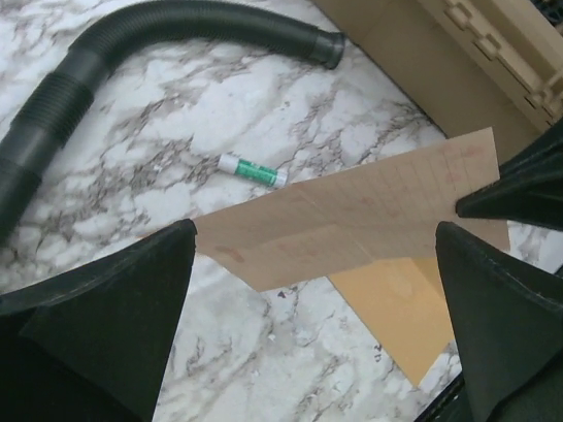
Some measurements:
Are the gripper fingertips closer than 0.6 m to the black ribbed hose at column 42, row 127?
yes

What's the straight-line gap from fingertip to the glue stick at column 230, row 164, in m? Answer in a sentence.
It measures 0.334 m.

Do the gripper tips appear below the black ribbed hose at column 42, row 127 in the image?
Yes.

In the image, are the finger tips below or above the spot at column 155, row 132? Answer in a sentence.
The finger tips appear below the spot at column 155, row 132 in the image.

